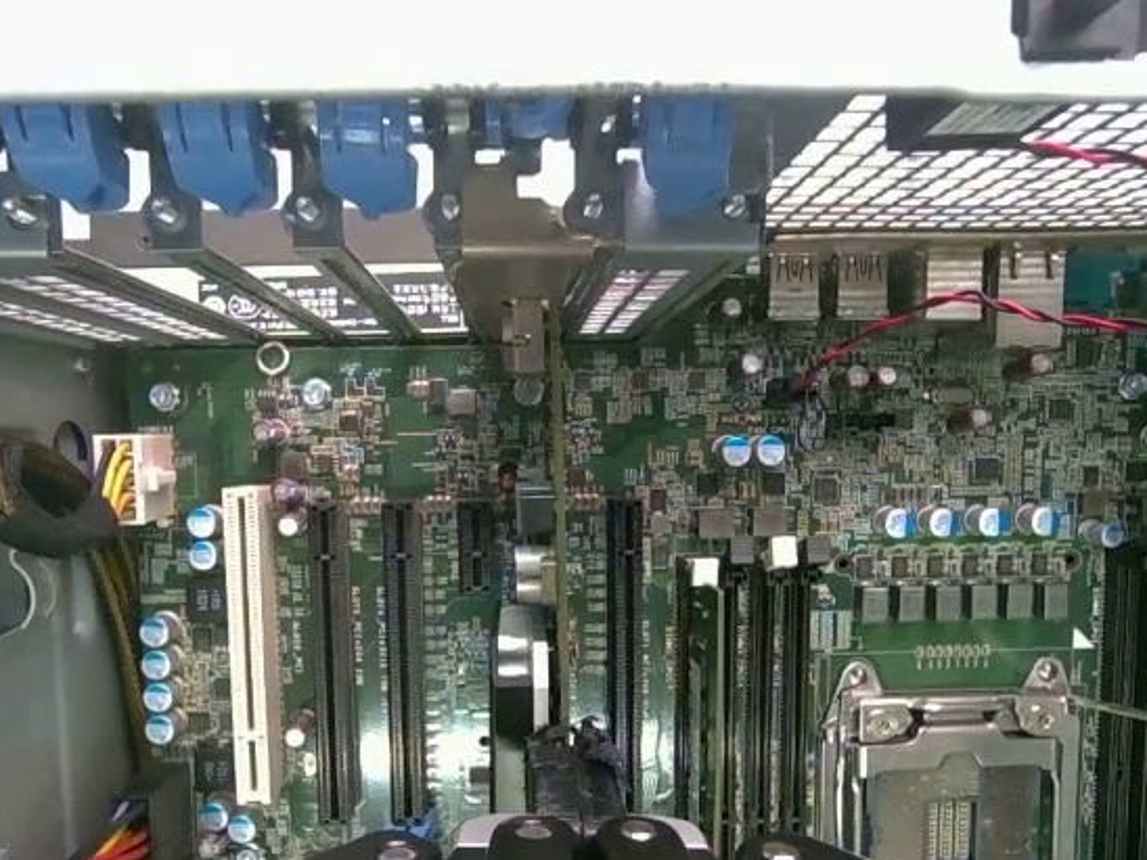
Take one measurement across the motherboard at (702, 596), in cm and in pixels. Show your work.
True span: about 27.6 cm
Edges: (141, 571), (1111, 615)
Span in the image = sqrt((1111 - 141)^2 + (615 - 571)^2) = 971 px
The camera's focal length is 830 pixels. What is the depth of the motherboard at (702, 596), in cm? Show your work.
Depth = focal length * true span / span in the image = 830 * 27.6 / 971 = 23.6 cm
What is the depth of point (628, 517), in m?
0.23
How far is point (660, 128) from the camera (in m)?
0.11
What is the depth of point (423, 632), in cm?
23.2
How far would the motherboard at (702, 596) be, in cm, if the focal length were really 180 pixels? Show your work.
Depth = focal length * true span / span in the image = 180 * 27.6 / 971 = 5.1 cm
